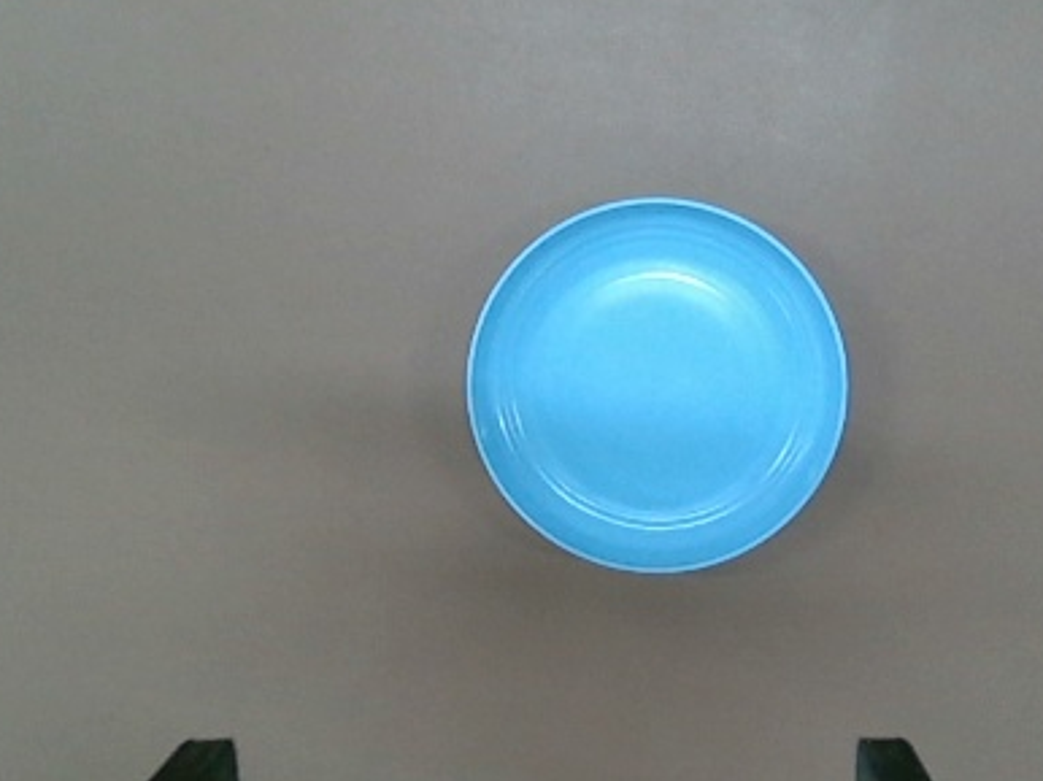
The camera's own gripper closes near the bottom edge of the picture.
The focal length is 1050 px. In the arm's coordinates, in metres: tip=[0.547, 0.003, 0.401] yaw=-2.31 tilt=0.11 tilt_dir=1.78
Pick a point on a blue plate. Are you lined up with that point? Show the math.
Blue plate: pixel (660, 387)
Where the gripper would land: (645, 348)
Gap right in the image: about 0.007 m
Gap up in the image: about -0.022 m
Image right, in the arm's axes = (cos(yaw), sin(yaw)) = (cos(-2.31), sin(-2.31)) = (-0.674, -0.739)
Image up, in the arm's axes = (-sin(yaw), cos(yaw)) = (0.739, -0.674)
Move = gap right * image right + gap up * image up = 0.007 * (-0.674, -0.739) + (-0.022) * (0.739, -0.674) = (-0.021, 0.010) m
Goal = tip + move = (0.547, 0.003) + (-0.021, 0.010) = (0.526, 0.013) m
Length of the move = sqrt((-0.021)^2 + 0.010^2) = 0.023 m
Lined up (within 0.02 m)? 0.023 >= 0.02, so no
